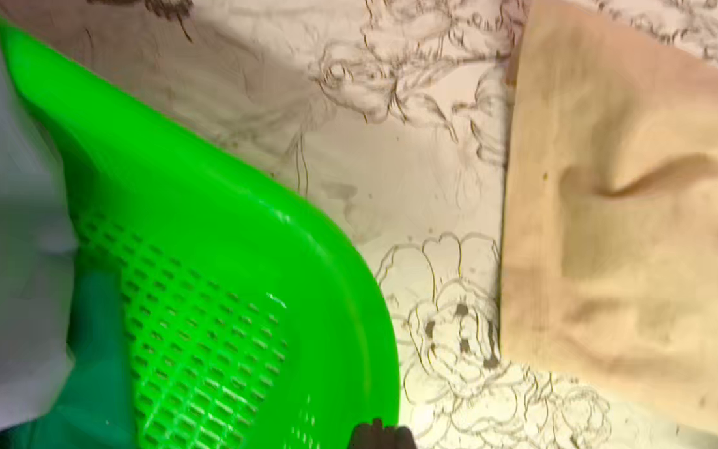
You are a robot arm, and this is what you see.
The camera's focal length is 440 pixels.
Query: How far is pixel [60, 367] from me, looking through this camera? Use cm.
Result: 18.6 cm or so.
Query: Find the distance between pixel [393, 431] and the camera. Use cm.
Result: Close to 9.2 cm.
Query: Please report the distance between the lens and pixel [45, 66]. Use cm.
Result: It's about 14.4 cm away.
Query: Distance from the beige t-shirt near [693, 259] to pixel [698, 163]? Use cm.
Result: Straight line: 3.9 cm.
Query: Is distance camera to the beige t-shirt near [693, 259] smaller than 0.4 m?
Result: Yes.
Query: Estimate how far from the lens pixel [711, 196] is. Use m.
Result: It's 0.179 m away.
